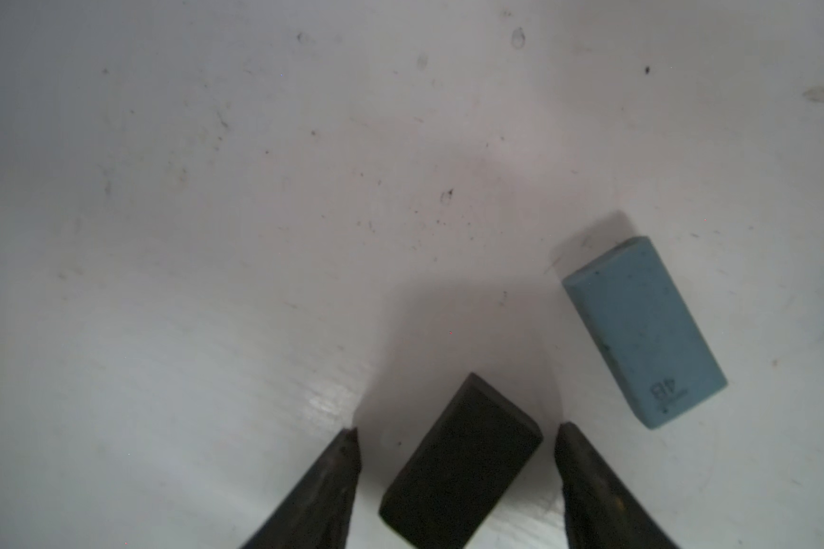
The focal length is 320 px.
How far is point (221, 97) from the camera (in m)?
0.09
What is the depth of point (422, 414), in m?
0.10
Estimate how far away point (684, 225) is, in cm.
9.3
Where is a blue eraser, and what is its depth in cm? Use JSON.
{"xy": [622, 291], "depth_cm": 8.6}
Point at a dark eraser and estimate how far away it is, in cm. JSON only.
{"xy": [479, 445], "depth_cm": 8.9}
